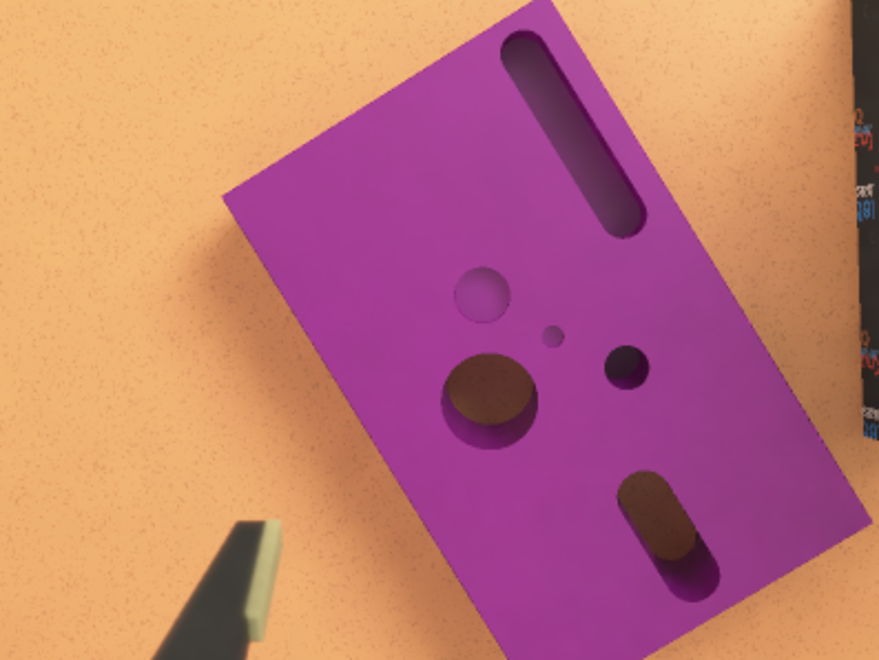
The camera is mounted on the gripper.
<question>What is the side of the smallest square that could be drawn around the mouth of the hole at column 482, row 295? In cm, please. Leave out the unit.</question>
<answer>2</answer>
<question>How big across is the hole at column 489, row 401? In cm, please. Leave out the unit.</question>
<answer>3</answer>
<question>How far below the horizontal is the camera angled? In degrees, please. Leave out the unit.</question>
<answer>84</answer>
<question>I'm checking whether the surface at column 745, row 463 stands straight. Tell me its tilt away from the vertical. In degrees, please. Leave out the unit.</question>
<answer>90</answer>
